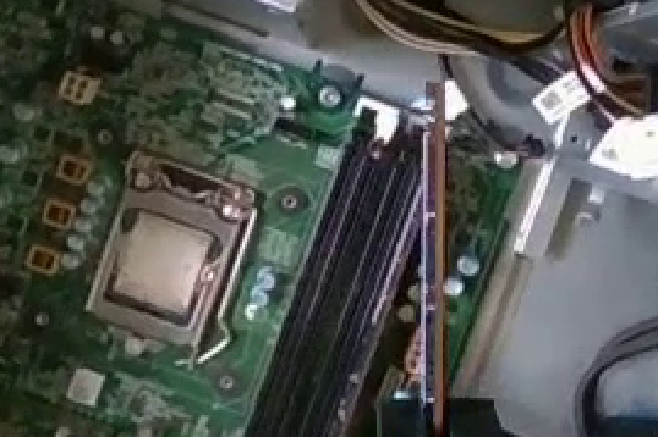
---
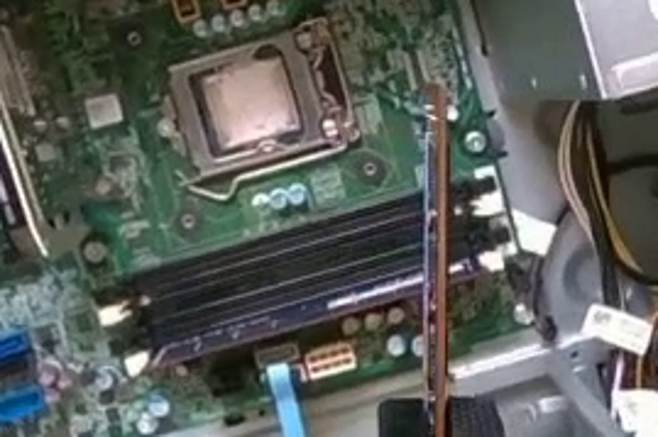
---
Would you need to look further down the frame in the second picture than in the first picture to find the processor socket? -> no
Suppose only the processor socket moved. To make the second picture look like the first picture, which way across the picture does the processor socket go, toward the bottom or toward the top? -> toward the bottom
